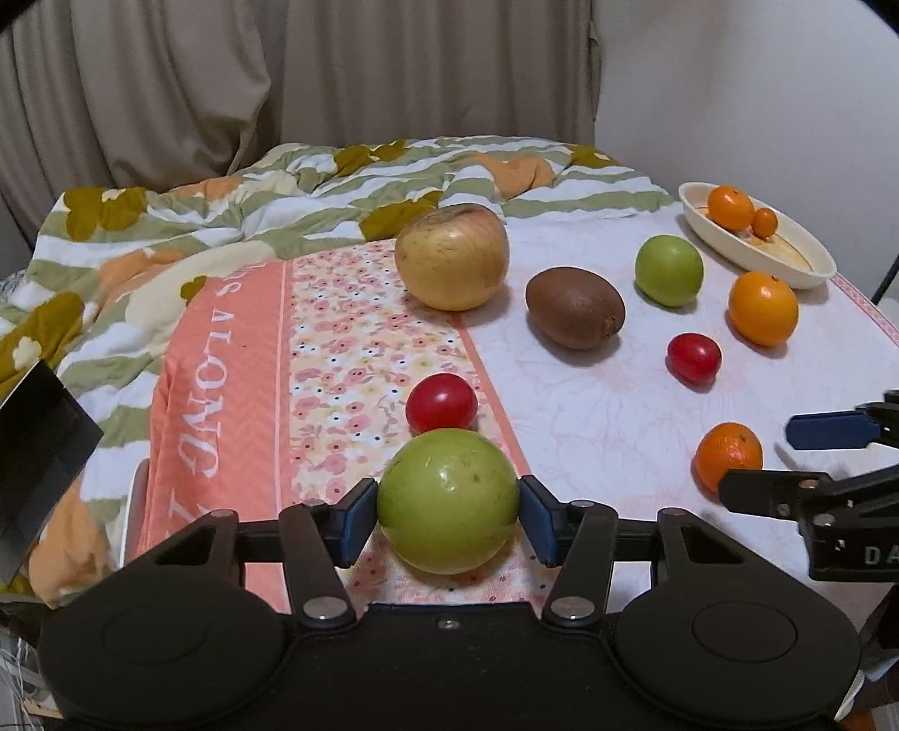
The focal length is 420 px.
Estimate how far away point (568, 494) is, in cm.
18.0
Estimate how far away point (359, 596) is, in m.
0.150
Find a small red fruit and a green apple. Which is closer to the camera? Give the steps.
Small red fruit: pixel (441, 402), depth: about 18.9 cm
Green apple: pixel (448, 493), depth: about 12.4 cm
Comparison: 12.4 < 18.9
Closer: green apple
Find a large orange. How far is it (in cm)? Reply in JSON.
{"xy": [763, 305], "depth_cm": 22.5}
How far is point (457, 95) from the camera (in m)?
1.191
